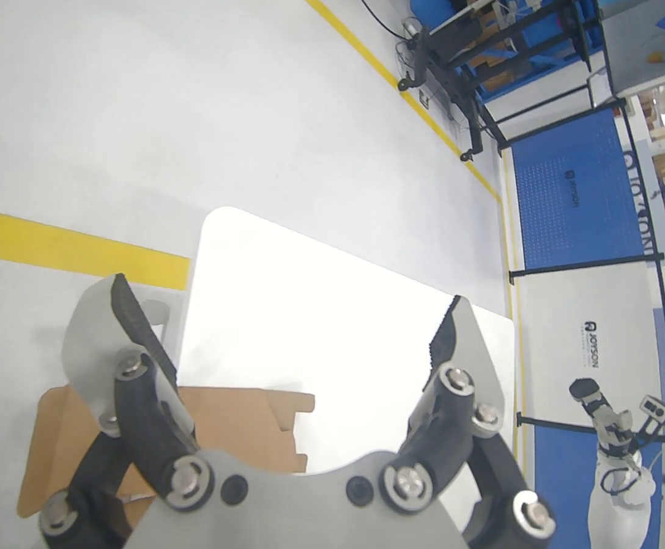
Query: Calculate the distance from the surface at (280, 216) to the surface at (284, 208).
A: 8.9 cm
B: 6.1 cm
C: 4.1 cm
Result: C: 4.1 cm
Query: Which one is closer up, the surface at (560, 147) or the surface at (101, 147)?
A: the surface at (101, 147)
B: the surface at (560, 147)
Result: A: the surface at (101, 147)
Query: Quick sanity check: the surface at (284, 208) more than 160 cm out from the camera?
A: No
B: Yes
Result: A: No
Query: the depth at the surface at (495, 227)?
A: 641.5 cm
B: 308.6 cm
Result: B: 308.6 cm
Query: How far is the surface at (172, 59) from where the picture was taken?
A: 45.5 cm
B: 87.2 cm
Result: B: 87.2 cm
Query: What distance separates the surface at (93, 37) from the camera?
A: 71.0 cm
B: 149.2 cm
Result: A: 71.0 cm
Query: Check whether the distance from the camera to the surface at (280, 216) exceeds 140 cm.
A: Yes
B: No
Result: B: No
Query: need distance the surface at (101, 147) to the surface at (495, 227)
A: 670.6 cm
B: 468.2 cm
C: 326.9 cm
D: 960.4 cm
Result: C: 326.9 cm
